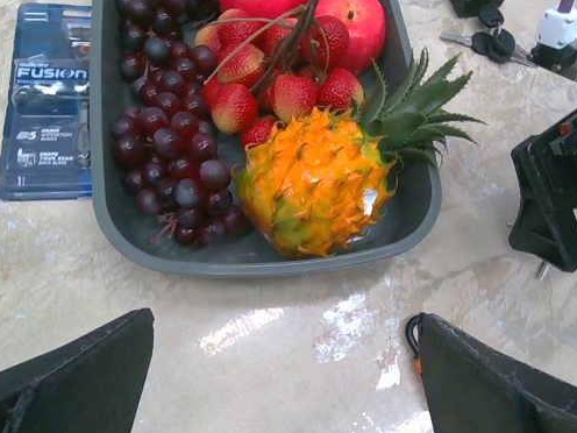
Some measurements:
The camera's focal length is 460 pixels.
In the camera image, which side of the gripper is the grey tray at pixel (x=411, y=211) on: left or right?
Answer:
Right.
To get the grey tray at pixel (x=411, y=211) over to the blue razor pack at pixel (x=43, y=164), would it have to go right or left in the image?
Answer:
Left.
Would the fingertips end up beyond the blue razor pack at pixel (x=43, y=164) if the gripper moved forward exactly 10 cm? True or false?
Answer:
False.
